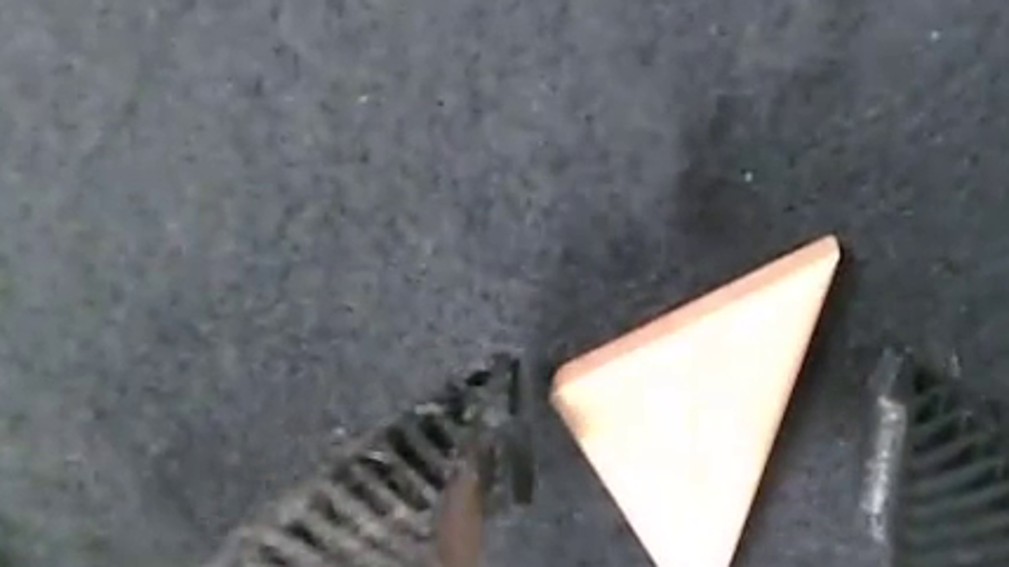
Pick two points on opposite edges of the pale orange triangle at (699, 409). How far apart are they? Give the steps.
Real size ~ 2.6 cm
Endpoints: (567, 362), (775, 437)
Size in pixels = sqrt((775 - 567)**2 + (437 - 362)**2) = 221 px
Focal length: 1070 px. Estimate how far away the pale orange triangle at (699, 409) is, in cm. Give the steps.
Depth = focal length * real size / size in pixels = 1070 * 2.6 / 221 = 12.6 cm
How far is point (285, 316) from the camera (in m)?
0.131
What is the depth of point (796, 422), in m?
0.128
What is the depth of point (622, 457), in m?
0.126
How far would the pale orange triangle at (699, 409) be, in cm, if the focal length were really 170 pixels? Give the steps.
Depth = focal length * real size / size in pixels = 170 * 2.6 / 221 = 2.0 cm
